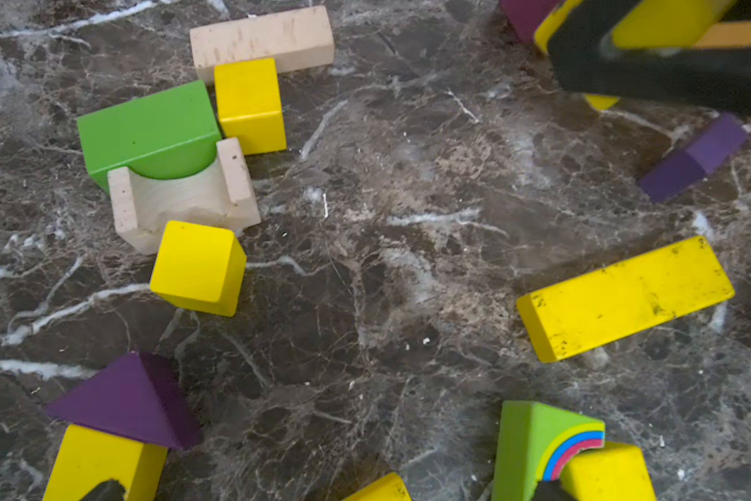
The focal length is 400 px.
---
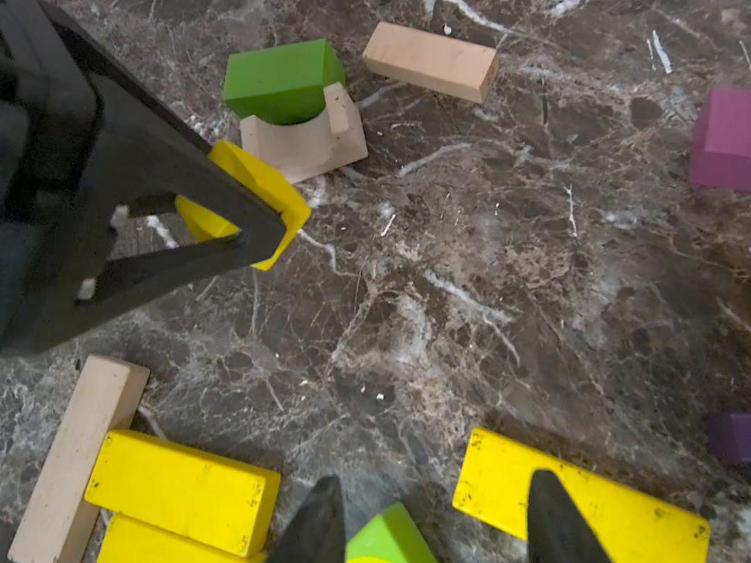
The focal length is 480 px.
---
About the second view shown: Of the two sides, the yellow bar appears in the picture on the left.
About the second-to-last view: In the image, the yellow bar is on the right.
